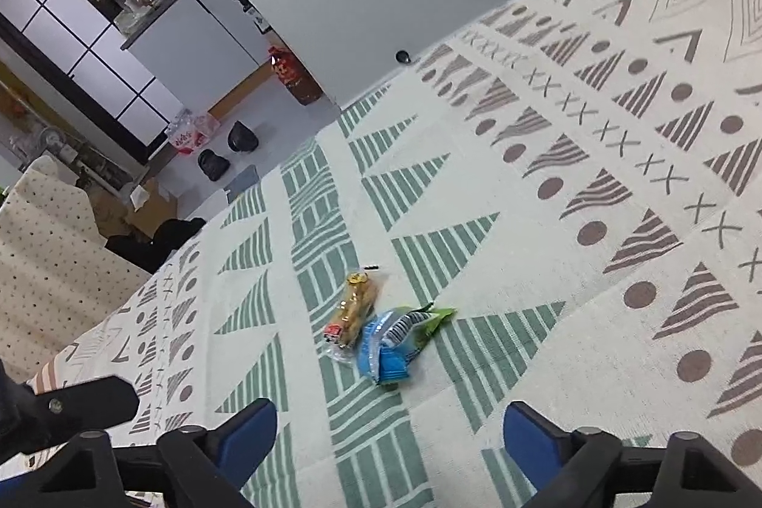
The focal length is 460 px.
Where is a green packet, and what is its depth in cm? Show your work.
Pixel: (393, 336)
Edges: (375, 317), (421, 350)
Size in the image = sqrt((421 - 375)^2 + (350 - 317)^2) = 57 px
Physical size: about 3.2 cm
Depth = focal length * physical size / size in the image = 460 * 3.2 / 57 = 25.8 cm
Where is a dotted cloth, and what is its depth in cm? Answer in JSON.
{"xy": [42, 279], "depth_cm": 69.3}
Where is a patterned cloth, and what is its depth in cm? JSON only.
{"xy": [619, 172], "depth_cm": 24.1}
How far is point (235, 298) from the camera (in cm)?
40.6
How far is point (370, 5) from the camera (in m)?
1.217
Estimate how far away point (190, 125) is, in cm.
218.6
